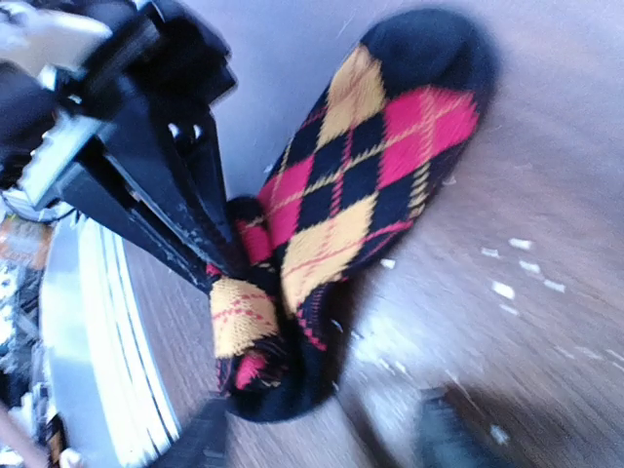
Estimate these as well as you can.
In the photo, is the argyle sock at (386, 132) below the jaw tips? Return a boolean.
False.
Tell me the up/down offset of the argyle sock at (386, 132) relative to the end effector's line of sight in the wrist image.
Up by 7.3 cm.
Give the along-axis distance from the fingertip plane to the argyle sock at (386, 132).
Around 6.5 cm.
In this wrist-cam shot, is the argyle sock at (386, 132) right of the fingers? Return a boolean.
True
